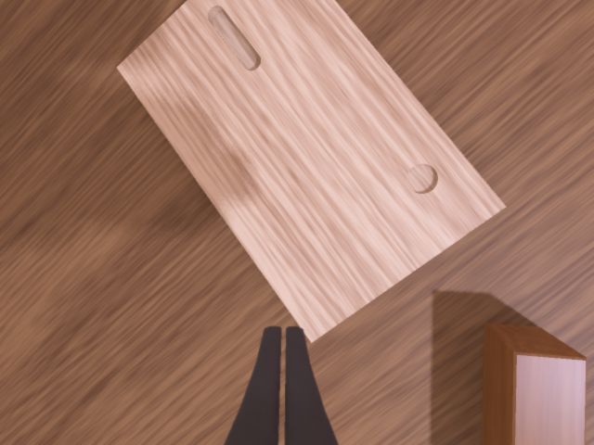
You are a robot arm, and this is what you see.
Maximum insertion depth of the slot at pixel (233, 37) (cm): 0.7 centimetres
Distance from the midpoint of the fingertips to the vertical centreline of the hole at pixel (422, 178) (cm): 5.9 centimetres
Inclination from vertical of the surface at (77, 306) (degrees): 90 degrees
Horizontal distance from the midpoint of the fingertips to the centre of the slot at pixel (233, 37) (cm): 13.2 centimetres
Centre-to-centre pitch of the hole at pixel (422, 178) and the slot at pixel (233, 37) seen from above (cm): 12.0 centimetres
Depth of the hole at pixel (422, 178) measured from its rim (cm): 0.3 centimetres
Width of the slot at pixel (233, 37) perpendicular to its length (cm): 1.0 centimetres
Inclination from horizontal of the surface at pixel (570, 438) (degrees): 0 degrees
